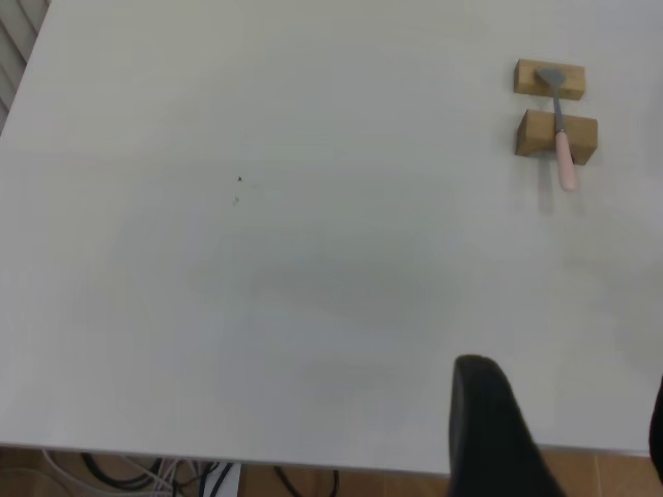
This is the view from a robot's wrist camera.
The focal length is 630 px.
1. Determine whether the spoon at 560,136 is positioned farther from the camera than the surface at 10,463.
No.
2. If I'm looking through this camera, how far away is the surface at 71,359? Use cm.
49.0 cm.
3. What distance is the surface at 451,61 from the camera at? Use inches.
24.9 in.
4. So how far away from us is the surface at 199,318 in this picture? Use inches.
19.9 in.
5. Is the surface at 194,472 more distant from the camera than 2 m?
No.
